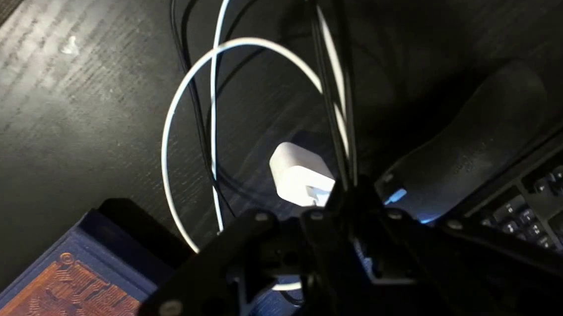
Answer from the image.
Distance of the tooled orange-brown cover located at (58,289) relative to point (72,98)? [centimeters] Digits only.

14.5

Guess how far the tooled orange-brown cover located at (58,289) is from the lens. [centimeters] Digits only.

27.2

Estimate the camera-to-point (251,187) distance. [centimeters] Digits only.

32.5

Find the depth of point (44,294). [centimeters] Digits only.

27.2

